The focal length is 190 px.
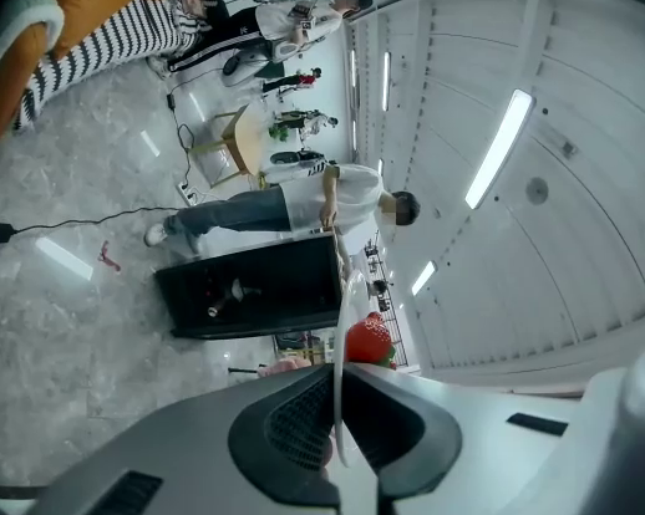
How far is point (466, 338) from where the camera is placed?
7.391ft

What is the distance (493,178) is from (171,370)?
2669 mm

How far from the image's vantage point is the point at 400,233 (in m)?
4.504

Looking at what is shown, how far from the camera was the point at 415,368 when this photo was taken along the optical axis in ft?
12.226

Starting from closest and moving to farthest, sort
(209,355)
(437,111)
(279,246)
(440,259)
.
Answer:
(279,246), (209,355), (437,111), (440,259)

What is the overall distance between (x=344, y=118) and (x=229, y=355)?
623.5cm

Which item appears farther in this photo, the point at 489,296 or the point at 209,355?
the point at 489,296

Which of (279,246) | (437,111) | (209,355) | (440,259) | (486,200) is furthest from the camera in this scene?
(440,259)

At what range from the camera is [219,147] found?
5.826 feet

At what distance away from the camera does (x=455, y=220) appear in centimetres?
233.3

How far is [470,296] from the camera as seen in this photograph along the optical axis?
2.162 meters

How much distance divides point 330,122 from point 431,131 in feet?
10.257

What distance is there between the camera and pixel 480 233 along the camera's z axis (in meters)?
1.868

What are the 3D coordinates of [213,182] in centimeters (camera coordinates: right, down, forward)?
(-103.5, -72.6, 163.0)

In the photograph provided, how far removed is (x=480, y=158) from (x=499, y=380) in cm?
252.8

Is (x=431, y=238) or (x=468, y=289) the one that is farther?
(x=431, y=238)

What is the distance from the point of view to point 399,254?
15.571 ft

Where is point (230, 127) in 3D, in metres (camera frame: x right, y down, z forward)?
(-0.731, -1.038, 1.284)

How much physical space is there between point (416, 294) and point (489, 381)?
82.54 inches

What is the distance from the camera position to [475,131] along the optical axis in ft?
5.169

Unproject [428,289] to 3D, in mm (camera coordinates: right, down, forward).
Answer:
(2135, 617, 3400)

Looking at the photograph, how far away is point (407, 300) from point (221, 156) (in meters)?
4.571

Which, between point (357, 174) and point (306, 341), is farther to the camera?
point (306, 341)
